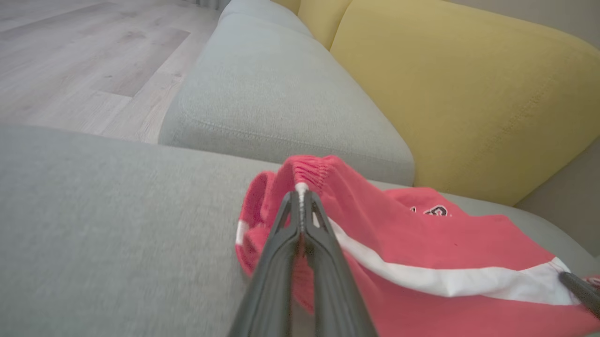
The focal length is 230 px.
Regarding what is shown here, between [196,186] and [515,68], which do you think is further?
[515,68]

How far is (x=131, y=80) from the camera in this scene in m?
1.03

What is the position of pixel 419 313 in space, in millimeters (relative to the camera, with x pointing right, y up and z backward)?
(87, -98, -163)

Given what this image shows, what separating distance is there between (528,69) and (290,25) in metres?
1.35

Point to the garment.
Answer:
(422, 244)

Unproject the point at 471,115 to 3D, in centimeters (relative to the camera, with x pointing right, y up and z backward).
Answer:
(37.8, 13.9, -49.3)

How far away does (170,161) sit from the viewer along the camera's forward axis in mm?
249

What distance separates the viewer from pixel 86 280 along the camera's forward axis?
0.14 metres

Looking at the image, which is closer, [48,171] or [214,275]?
[214,275]

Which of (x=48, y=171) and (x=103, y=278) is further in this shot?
(x=48, y=171)

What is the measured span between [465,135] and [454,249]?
40.1 cm

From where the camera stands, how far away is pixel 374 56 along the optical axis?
88.2 cm

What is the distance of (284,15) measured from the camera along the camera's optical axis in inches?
65.22

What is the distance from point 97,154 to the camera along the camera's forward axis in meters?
0.22

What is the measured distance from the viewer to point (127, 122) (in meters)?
0.82

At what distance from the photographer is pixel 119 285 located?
141mm

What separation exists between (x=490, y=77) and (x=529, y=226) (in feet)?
1.02

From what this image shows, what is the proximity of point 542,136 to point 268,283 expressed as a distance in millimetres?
638
